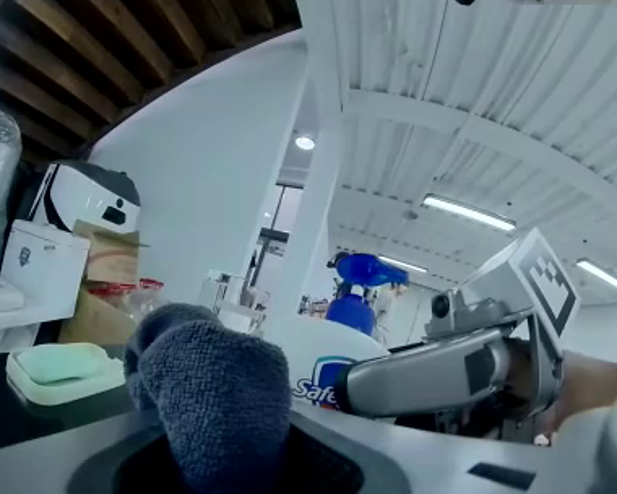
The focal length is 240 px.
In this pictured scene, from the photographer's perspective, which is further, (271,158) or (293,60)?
(293,60)

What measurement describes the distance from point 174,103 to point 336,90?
1.222 metres

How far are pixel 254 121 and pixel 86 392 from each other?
62.67 inches

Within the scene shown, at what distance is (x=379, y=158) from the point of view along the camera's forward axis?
3002 millimetres

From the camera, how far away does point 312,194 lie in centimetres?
221.6

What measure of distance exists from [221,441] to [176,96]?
2.124 meters

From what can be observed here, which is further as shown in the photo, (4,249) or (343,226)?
(343,226)

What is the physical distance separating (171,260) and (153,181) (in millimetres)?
583

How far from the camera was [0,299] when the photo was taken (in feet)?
1.095

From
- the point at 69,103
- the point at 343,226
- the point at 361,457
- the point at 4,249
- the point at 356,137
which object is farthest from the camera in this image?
the point at 343,226

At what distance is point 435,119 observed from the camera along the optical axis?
2008mm

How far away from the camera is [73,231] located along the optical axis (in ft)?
2.525

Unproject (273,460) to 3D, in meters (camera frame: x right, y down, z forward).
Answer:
(-0.007, 0.067, 0.061)

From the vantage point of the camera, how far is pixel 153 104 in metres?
1.557

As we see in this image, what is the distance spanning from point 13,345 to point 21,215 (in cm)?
78.9

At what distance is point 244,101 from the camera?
4.876 feet

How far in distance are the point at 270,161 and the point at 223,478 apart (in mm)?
1434

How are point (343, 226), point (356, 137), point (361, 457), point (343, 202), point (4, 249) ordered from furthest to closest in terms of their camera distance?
point (343, 226) → point (343, 202) → point (356, 137) → point (4, 249) → point (361, 457)

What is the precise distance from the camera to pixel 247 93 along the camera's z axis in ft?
4.932

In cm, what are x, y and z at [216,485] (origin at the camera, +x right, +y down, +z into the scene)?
(-2.1, 6.9, 4.8)

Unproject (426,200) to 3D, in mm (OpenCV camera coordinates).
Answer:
(1376, -547, 2943)

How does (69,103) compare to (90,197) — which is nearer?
(90,197)

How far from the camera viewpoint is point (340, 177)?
3.671 metres
